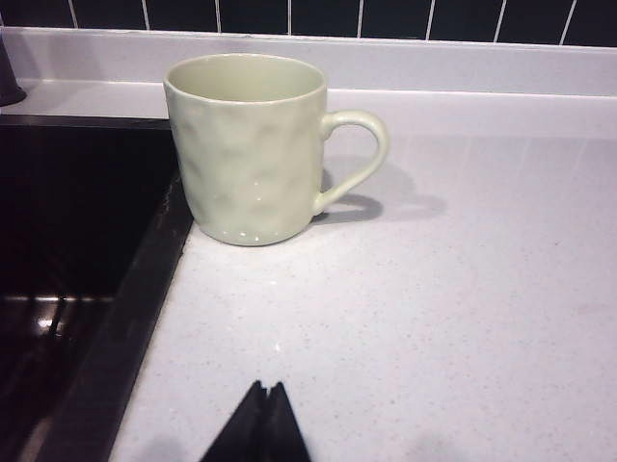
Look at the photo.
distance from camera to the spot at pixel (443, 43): 49 cm
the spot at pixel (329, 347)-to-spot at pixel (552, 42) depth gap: 30 cm
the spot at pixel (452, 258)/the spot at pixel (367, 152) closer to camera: the spot at pixel (452, 258)
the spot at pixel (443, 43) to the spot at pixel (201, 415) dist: 46 cm
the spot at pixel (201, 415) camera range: 18 cm
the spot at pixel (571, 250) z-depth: 28 cm
